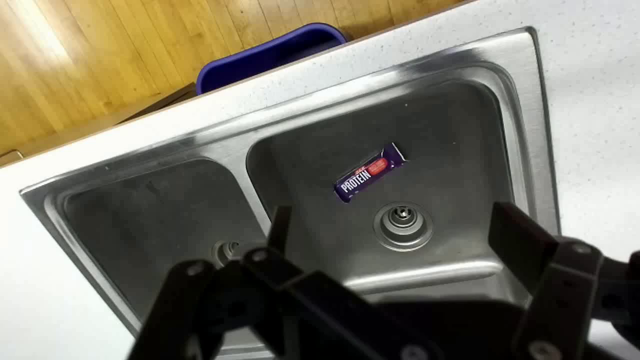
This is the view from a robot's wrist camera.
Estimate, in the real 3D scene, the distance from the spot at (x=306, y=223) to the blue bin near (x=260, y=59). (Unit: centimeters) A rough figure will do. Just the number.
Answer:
40
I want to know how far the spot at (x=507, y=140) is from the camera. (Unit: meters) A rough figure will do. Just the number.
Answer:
0.46
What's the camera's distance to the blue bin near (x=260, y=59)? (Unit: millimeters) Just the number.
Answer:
843
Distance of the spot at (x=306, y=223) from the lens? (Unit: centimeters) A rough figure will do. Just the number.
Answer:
71
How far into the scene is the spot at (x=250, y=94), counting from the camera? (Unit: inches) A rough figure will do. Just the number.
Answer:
19
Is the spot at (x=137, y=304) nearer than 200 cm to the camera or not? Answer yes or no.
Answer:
yes
